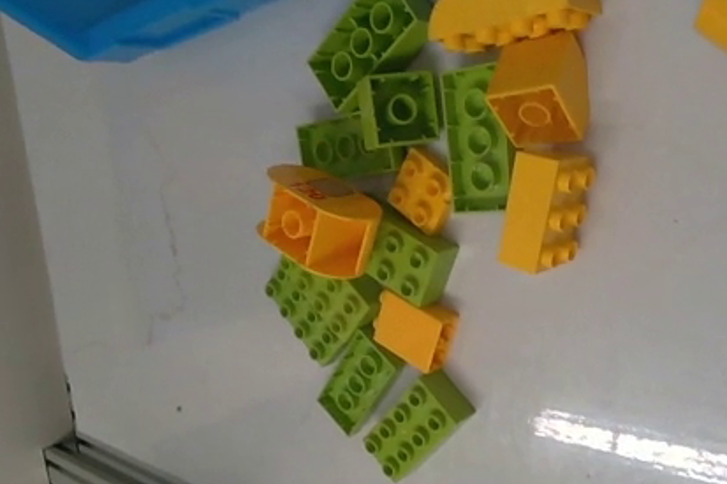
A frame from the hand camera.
**Question:** If you stood in front of the camera, facing it, which way, right or left, would you turn your head to look straight at the orange-yellow brick @ (546, 213)?
**Answer:** left

**Question:** Turn this picture upside down. Is the orange-yellow brick @ (546, 213) then on the right or left of the lime green brick @ (432, 409)?
**Answer:** left

**Question:** If the items were numbered upward starting from the bottom of the picture, which of the orange-yellow brick @ (546, 213) or the lime green brick @ (432, 409) gets the smaller number?
**Answer:** the lime green brick

